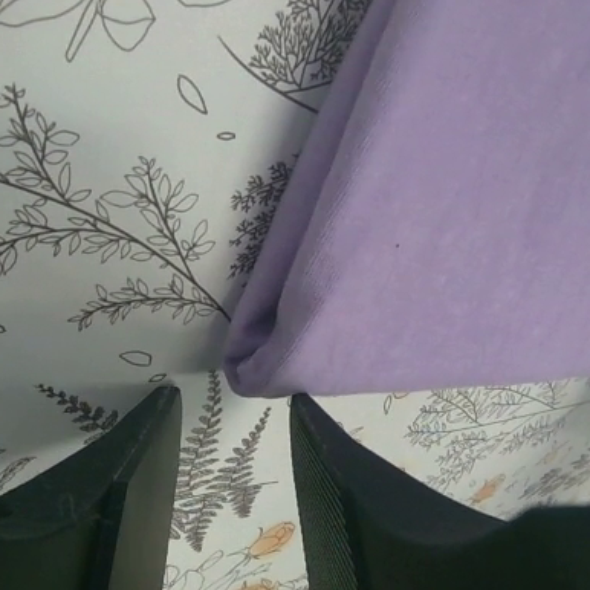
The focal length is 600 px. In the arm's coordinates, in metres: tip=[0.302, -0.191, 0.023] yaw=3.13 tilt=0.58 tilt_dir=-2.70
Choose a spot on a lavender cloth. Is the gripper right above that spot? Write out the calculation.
Lavender cloth: pixel (508, 210)
Going straight down, the gripper lands at: (212, 381)
Error right in the picture ≈ 0.078 m
Error up in the picture ≈ 0.036 m
Picture right, in the arm's axes = (cos(yaw), sin(yaw)) = (cos(3.13), sin(3.13)) = (-1.000, 0.012)
Picture up, in the arm's axes = (-sin(yaw), cos(yaw)) = (-0.012, -1.000)
Move = error right · picture right + error up · picture up = 0.078 · (-1.000, 0.012) + 0.036 · (-0.012, -1.000) = (-0.078, -0.035) m
Target = tip + move = (0.302, -0.191) + (-0.078, -0.035) = (0.224, -0.226) m
Length of the move = √((-0.078)² + (-0.035)²) = 0.085 m
Lined up (within 0.02 m)? 0.085 ≥ 0.02, so no
